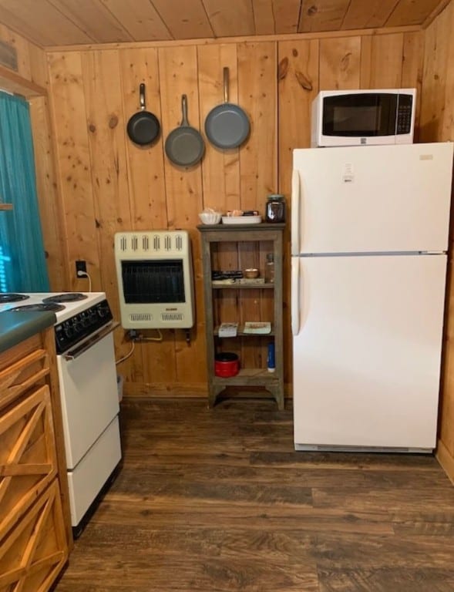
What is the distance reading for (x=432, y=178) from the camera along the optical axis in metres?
2.17

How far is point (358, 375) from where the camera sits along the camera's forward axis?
2395mm

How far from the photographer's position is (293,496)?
2.18 metres

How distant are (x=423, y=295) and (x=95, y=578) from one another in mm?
1903

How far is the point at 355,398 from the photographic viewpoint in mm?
2420

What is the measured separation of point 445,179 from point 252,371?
1.71 meters

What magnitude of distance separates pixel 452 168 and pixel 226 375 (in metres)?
1.81

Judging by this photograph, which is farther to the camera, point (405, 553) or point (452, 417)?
point (452, 417)

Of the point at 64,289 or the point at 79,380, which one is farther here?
the point at 64,289

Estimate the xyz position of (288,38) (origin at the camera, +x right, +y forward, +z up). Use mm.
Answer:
(373, 2771, 1556)

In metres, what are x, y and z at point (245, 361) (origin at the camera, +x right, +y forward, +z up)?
(0.13, 3.24, -0.47)

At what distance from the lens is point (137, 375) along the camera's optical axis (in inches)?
130

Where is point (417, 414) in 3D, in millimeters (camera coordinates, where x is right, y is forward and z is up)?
(1000, 2406, -622)

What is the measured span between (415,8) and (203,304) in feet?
6.84

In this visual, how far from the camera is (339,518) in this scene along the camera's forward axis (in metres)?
2.02

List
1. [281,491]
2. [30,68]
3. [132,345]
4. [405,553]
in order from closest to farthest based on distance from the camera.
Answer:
1. [405,553]
2. [281,491]
3. [30,68]
4. [132,345]

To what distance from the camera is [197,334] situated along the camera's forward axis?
3.21 metres

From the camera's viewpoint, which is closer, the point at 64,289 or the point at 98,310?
the point at 98,310

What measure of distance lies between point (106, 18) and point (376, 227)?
180 cm

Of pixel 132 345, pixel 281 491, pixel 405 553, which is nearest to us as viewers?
pixel 405 553

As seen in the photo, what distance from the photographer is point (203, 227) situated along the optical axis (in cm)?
281

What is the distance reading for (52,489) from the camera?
5.44ft

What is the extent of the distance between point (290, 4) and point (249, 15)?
24 centimetres
